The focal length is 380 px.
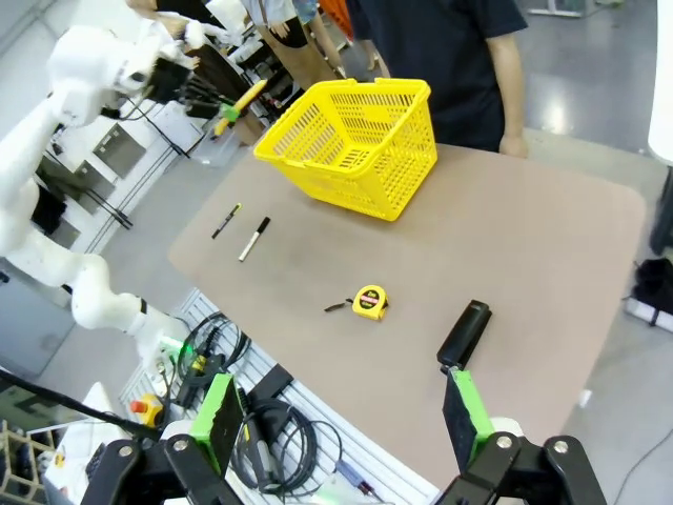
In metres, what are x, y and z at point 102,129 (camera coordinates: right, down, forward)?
(-2.586, -1.453, 3.505)

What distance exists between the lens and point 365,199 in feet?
2.350

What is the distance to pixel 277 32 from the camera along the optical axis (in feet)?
6.191

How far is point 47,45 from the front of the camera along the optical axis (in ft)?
8.816

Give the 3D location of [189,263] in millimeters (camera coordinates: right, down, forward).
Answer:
(-432, 6, 1073)

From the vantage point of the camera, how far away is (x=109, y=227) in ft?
12.890

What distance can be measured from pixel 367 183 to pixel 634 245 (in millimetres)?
473

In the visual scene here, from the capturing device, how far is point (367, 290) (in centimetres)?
68.3

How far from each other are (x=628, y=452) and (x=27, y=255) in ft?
6.289

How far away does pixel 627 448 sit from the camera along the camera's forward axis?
3.121ft

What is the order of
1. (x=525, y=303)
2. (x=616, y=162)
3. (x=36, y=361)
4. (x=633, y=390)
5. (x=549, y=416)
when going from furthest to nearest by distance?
(x=36, y=361) > (x=616, y=162) > (x=633, y=390) > (x=525, y=303) > (x=549, y=416)

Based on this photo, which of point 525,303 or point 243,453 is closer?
point 525,303

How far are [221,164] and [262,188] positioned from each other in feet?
8.696

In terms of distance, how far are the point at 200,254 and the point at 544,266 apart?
35.34 inches

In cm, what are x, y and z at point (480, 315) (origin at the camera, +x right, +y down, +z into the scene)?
(21.2, 7.9, 53.6)

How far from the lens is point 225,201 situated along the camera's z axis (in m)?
1.166

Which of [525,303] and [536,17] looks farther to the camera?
[536,17]

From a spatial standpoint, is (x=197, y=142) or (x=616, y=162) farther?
(x=197, y=142)

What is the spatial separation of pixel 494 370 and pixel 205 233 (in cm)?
91.2

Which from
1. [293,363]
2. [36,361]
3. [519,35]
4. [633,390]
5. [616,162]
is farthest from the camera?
[36,361]

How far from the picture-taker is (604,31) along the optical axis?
200.7 cm

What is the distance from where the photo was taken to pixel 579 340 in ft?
1.543

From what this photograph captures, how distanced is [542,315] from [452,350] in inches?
6.09
